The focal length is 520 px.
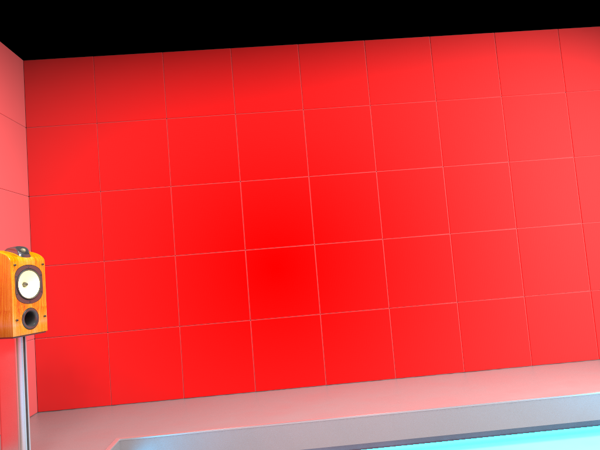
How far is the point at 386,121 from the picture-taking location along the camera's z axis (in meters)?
3.85

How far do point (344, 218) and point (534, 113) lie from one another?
1648 millimetres

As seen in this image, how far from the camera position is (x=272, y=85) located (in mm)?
3839

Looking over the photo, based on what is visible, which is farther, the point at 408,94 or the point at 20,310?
the point at 408,94

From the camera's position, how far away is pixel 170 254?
370cm

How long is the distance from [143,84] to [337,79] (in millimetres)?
1419

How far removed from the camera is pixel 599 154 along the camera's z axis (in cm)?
391

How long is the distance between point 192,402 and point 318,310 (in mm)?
1058

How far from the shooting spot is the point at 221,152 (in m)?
3.78

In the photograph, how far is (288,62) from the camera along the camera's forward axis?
386cm

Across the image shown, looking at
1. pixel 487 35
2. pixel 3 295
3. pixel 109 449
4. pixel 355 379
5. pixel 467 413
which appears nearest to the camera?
pixel 3 295

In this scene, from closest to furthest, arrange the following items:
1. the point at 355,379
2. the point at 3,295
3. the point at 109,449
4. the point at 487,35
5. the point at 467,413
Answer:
the point at 3,295, the point at 109,449, the point at 467,413, the point at 355,379, the point at 487,35

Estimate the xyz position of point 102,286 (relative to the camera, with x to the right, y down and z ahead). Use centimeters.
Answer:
(-139, 44, 366)

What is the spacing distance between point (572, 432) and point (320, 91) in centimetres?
276

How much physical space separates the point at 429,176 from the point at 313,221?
93 cm

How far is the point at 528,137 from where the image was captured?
3.90 metres

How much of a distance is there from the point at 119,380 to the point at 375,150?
2447mm

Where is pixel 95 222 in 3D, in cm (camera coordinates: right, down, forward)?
(-145, -2, 370)

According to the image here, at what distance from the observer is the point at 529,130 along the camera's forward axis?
3.90m

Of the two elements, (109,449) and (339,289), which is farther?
(339,289)

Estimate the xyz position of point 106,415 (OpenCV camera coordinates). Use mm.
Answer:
(-1240, 1225, 3338)

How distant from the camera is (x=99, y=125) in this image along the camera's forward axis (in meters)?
3.75

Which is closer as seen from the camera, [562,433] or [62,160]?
[562,433]
